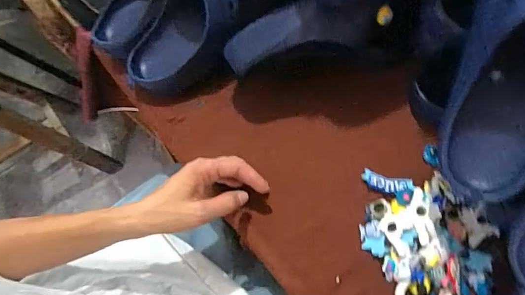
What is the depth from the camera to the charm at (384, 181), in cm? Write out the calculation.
Opposite edges: (361, 177), (413, 190)
True size parallel to the image plane ≈ 6.5 cm
Apparent size = sqrt((413 - 361)^2 + (190 - 177)^2) = 54 px
Focal length ≈ 380 px
Depth = focal length * true size / apparent size = 380 * 6.5 / 54 = 45.7 cm
